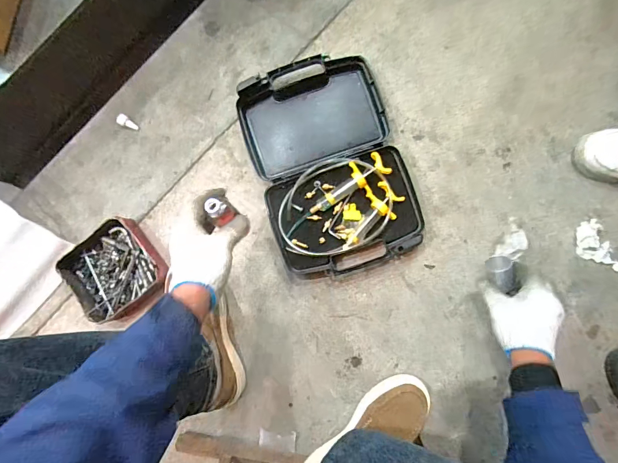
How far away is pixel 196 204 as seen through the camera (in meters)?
0.483

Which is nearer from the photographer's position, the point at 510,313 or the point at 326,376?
the point at 510,313

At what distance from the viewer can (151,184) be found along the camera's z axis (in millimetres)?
714

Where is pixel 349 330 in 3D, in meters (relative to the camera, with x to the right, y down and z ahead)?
(0.077, 0.189, 0.682)

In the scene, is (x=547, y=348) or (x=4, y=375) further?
(x=547, y=348)

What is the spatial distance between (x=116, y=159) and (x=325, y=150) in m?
0.423

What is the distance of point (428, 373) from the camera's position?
0.673 m

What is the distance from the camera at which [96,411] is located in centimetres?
28.5

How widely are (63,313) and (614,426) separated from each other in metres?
1.050

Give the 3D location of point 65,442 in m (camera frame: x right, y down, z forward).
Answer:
(-0.179, 0.155, 0.263)

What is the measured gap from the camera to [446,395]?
2.190 feet

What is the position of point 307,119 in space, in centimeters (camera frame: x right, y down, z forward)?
(-0.3, -22.0, 70.4)

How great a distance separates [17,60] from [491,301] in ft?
2.772

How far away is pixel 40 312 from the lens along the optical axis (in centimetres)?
71.6

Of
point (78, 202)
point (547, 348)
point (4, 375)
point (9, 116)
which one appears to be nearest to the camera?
point (4, 375)

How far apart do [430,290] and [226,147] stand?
48.6 centimetres

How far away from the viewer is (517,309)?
502mm

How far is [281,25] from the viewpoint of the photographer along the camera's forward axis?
28.19 inches

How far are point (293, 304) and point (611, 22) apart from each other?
0.810 meters

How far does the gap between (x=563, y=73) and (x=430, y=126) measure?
25.7cm

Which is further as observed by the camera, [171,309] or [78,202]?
[78,202]

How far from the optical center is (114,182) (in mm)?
720

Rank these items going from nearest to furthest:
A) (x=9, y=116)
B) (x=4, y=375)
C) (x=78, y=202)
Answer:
(x=4, y=375), (x=9, y=116), (x=78, y=202)
